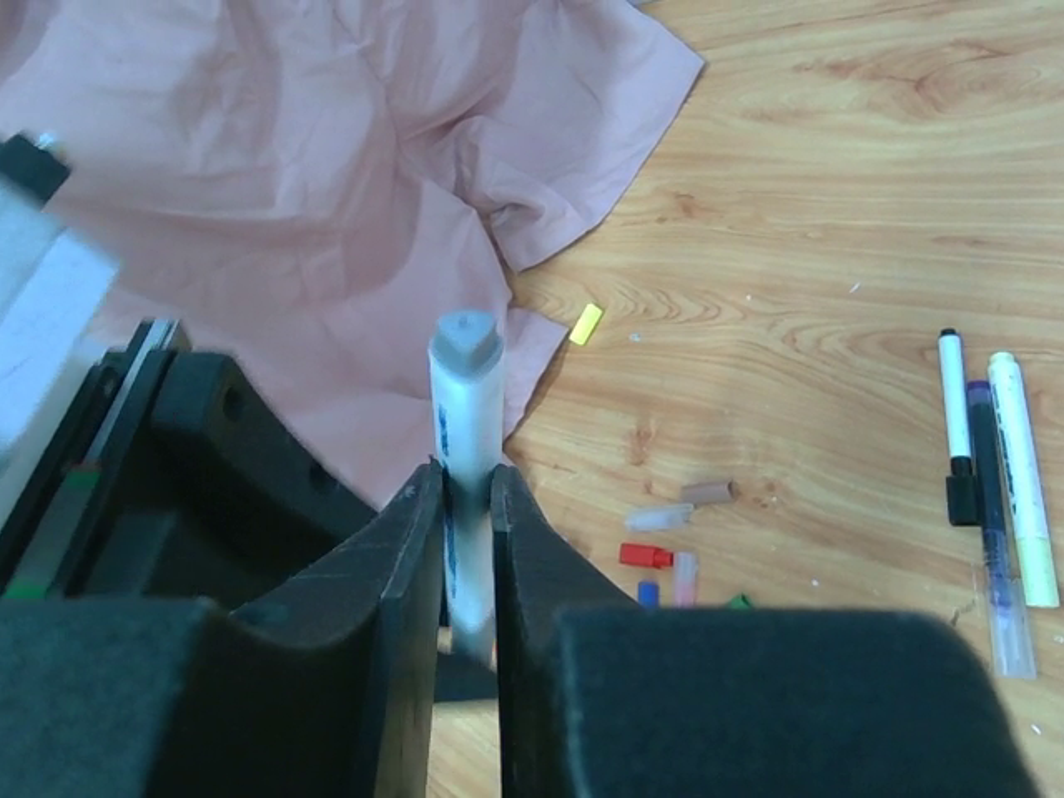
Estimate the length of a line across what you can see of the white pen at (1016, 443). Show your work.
Actual size ≈ 12.1 cm
Endpoints: (1002, 353), (1043, 606)
Size in pixels = √((1043 - 1002)² + (606 - 353)²) = 256 px
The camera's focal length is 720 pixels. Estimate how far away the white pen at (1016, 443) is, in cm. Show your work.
Distance = focal length × actual size / size in pixels = 720 × 12.1 / 256 = 34.0 cm
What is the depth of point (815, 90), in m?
0.49
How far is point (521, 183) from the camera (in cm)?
57.6
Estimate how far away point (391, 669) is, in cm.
7.6
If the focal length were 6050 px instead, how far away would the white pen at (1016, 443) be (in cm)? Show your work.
Distance = focal length × actual size / size in pixels = 6050 × 12.1 / 256 = 286.0 cm
